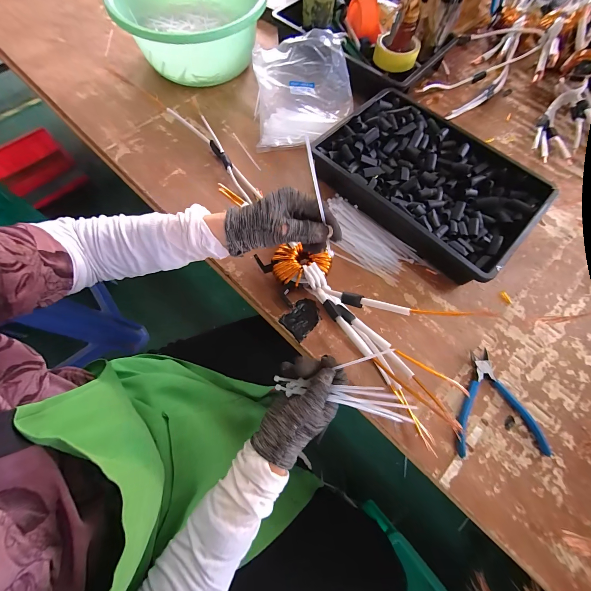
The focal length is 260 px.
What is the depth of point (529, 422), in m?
0.367
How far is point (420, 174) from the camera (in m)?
0.449
